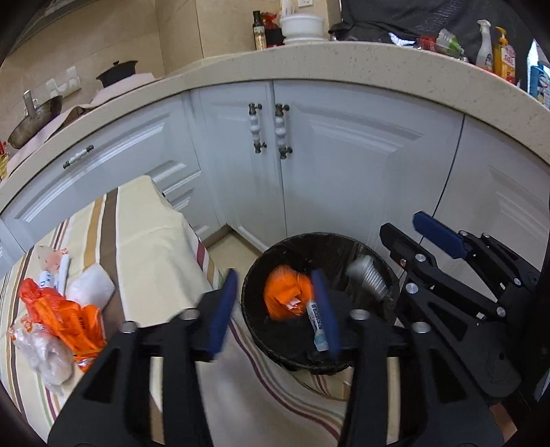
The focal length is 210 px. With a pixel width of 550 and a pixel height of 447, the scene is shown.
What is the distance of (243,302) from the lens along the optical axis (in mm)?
326

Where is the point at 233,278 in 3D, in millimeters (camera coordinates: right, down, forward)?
(-23, 31, 114)

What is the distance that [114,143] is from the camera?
476mm

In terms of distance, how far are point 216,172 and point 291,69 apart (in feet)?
1.78

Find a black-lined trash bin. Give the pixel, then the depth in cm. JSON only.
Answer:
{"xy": [254, 292], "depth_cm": 37.3}

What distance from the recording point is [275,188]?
54.1 cm

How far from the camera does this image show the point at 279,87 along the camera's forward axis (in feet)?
1.13

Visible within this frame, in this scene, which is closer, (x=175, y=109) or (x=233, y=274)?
(x=233, y=274)

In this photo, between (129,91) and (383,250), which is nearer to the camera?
(383,250)

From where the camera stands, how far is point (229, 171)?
67.0cm

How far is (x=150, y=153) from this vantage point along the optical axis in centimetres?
58.4

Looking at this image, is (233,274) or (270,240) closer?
(233,274)

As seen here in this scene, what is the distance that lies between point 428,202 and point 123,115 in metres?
0.77

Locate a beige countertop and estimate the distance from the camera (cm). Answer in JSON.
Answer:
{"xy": [309, 62], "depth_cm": 24.4}

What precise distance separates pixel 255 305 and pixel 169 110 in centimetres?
63.2

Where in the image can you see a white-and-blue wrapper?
[316, 324]

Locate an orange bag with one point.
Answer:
[285, 296]

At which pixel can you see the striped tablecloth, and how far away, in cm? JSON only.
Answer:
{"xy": [144, 233], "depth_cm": 21.7}

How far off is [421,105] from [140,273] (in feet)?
1.24

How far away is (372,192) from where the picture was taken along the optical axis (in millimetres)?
338

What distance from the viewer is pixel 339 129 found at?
1.039 ft

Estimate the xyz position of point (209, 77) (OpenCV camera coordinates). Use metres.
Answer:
(-0.170, -0.371, 0.434)
